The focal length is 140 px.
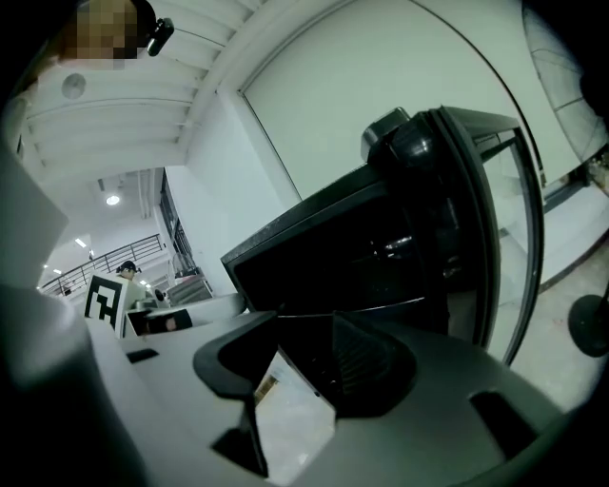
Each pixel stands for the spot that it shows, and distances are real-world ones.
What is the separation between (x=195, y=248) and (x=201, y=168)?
1.439 metres

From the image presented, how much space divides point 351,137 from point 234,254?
925mm

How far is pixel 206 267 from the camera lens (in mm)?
2123

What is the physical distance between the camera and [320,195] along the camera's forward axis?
0.147 m

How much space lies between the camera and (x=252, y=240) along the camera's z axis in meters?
0.220

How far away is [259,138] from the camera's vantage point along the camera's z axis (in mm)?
986

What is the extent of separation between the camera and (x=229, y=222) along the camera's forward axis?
1348mm

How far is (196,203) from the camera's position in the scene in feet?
5.441

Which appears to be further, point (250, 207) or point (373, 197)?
point (250, 207)

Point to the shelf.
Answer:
(380, 302)

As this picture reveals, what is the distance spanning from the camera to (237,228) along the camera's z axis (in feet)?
4.301

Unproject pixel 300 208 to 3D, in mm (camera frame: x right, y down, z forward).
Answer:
(-4, -36, 164)

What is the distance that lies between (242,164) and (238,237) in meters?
0.686

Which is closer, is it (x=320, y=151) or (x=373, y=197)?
(x=373, y=197)

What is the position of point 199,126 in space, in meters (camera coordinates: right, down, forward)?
(-1.208, -1.316, 1.170)

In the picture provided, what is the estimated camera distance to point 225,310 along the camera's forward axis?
0.405 feet

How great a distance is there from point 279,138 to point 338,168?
558 mm

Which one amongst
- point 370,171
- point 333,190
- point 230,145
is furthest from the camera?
point 230,145
